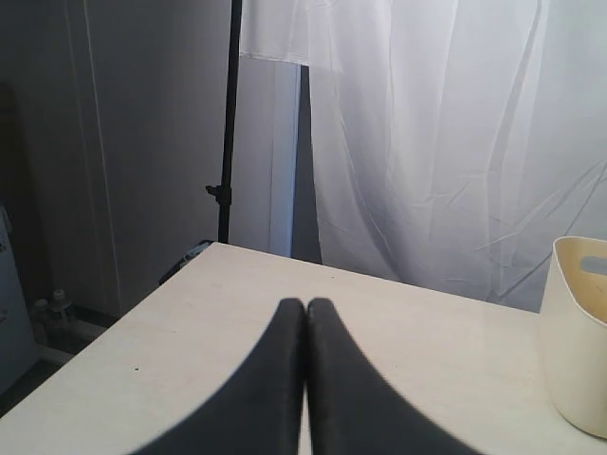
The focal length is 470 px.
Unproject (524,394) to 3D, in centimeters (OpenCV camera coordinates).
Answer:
(27.2, 23.1, 57.8)

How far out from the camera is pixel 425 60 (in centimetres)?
82.0

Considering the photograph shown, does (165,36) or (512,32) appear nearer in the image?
(512,32)

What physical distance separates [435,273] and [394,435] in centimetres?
94.4

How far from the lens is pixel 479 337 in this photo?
0.677 m

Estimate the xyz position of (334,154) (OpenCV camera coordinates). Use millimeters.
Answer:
(70, -115, 1016)

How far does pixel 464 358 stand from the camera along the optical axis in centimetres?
63.2

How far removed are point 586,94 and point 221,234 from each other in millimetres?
698

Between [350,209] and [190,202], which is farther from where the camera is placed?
[190,202]

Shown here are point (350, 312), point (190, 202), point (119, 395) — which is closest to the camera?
point (119, 395)

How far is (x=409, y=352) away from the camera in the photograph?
63.7 centimetres

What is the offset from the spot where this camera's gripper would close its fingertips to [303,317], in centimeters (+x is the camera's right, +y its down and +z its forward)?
(-0.1, -0.7, -1.6)

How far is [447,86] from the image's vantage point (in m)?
0.821

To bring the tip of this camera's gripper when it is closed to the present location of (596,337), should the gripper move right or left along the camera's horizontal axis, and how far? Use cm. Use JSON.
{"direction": "right", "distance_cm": 30.1}

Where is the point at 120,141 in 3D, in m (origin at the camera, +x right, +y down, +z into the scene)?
(-0.527, -0.189, 1.365)

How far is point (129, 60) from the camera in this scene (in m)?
1.238

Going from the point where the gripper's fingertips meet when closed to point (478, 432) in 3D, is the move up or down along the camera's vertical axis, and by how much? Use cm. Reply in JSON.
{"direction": "down", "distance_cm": 21.8}

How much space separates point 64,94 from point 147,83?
318 mm

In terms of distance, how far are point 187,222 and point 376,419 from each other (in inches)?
53.08

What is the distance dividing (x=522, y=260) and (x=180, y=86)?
2.915 feet

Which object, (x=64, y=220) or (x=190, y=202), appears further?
(x=64, y=220)

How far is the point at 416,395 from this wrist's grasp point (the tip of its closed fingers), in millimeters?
503

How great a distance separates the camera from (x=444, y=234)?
92.4 centimetres

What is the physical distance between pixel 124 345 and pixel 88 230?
1.085 meters

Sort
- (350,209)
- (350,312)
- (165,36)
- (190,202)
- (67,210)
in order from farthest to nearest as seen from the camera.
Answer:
1. (67,210)
2. (190,202)
3. (165,36)
4. (350,209)
5. (350,312)

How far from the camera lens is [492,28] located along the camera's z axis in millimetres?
758

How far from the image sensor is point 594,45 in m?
0.712
